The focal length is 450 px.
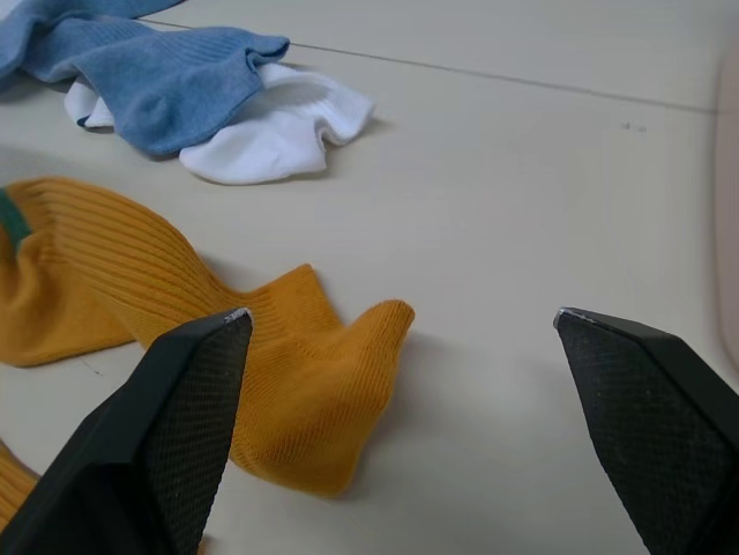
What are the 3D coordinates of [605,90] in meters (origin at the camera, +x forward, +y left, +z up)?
(0.232, -0.123, 0.096)

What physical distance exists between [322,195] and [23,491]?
0.483ft

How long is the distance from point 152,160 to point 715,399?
24.4 centimetres

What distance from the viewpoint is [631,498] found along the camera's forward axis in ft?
0.249

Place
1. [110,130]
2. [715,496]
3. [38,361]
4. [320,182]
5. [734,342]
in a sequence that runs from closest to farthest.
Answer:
[715,496] → [734,342] → [38,361] → [320,182] → [110,130]

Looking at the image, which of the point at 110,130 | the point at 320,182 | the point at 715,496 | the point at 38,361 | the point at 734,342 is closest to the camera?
the point at 715,496

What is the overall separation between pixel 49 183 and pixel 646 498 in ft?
0.627

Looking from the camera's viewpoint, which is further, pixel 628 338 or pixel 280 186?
pixel 280 186

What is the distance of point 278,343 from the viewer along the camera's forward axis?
0.493 ft

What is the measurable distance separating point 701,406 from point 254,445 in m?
0.086

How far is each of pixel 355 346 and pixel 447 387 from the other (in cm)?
3.6

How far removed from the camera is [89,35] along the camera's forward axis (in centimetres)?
28.9

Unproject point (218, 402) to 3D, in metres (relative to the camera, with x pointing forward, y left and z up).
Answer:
(0.082, 0.027, -0.023)

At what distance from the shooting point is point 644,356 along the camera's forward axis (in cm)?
7.2

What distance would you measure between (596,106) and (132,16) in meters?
0.324

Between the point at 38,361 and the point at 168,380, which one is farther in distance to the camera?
the point at 38,361

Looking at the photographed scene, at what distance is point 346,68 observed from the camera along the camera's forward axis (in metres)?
0.264

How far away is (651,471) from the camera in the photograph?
70mm

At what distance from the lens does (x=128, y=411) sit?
0.201ft

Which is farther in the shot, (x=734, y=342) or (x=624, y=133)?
(x=624, y=133)

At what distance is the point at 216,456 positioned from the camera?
8.0cm

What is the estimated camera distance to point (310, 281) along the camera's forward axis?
170 millimetres

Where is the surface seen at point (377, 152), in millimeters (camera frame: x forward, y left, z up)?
(218, -4, 60)
